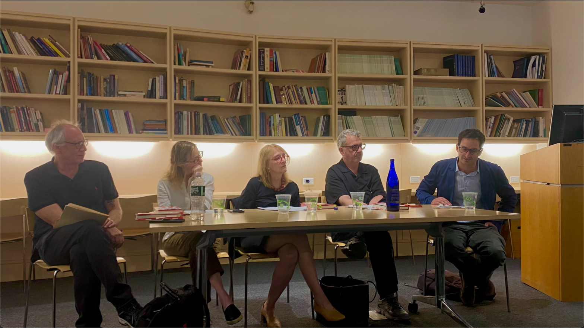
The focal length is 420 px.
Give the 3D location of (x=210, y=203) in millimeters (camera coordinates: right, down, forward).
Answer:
(-591, 287, 3070)

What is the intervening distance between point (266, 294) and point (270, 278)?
1.60 feet

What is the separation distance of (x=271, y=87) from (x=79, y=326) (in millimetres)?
3138

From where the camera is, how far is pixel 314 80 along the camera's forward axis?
5.02m

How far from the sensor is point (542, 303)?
9.68 ft

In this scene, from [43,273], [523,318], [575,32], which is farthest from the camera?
[575,32]

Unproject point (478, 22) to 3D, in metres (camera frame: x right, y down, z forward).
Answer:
(2.34, -1.78, 5.32)

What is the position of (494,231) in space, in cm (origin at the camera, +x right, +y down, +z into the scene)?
(134, 45, 280)

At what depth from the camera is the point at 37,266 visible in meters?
3.94

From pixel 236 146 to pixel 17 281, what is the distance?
2.47 metres

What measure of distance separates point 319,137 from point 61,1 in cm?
303

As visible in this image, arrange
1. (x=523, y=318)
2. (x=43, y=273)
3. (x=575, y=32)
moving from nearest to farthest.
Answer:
(x=523, y=318), (x=43, y=273), (x=575, y=32)

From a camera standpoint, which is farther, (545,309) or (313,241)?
(313,241)

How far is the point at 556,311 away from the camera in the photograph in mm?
2785

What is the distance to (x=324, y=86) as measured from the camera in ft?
16.5

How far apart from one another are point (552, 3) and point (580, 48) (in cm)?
76

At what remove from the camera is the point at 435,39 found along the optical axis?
5234mm

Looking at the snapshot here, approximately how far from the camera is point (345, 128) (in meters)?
4.84

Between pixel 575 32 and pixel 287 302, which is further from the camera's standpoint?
pixel 575 32

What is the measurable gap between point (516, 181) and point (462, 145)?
280cm

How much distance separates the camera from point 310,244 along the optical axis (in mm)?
4746

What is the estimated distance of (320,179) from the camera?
504 centimetres

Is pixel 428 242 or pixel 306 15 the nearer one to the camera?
pixel 428 242
